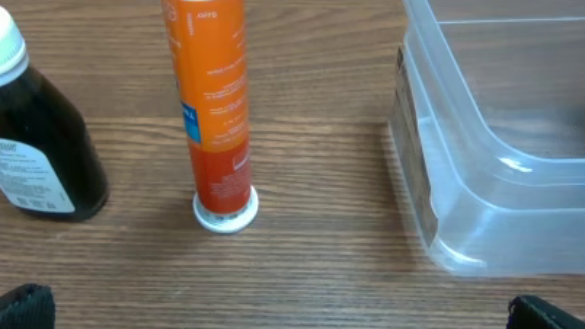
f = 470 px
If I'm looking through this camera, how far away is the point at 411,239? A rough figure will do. around 0.25 meters
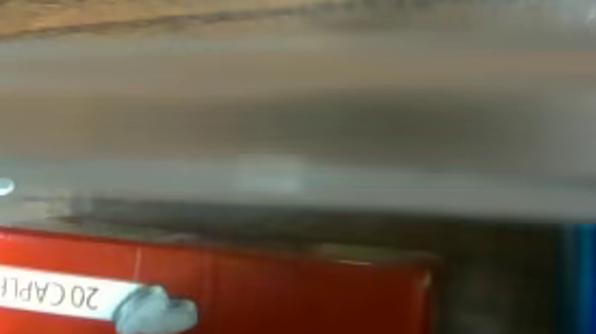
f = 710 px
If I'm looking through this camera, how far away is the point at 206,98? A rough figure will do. around 0.13 meters
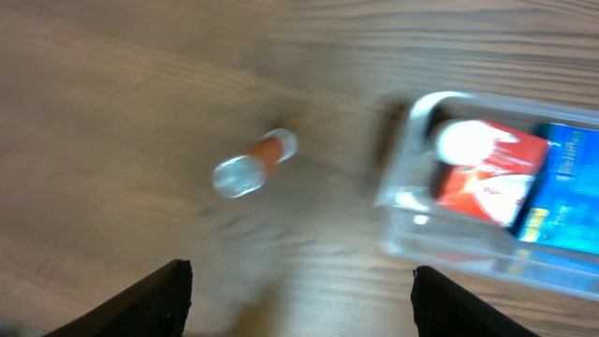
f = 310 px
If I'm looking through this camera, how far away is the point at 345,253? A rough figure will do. around 0.35 meters
